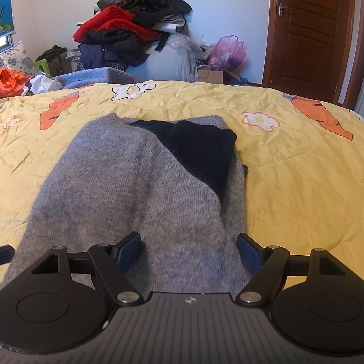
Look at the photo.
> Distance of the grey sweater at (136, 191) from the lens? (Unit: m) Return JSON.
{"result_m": 0.175}
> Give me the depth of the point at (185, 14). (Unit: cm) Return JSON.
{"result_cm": 150.5}
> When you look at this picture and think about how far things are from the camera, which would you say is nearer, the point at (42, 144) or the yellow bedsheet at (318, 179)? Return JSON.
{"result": "yellow bedsheet at (318, 179)"}
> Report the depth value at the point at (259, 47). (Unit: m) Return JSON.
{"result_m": 1.597}
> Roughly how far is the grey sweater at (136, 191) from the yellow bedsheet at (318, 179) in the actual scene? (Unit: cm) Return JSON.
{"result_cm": 20.9}
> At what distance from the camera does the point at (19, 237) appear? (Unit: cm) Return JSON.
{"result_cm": 17.6}
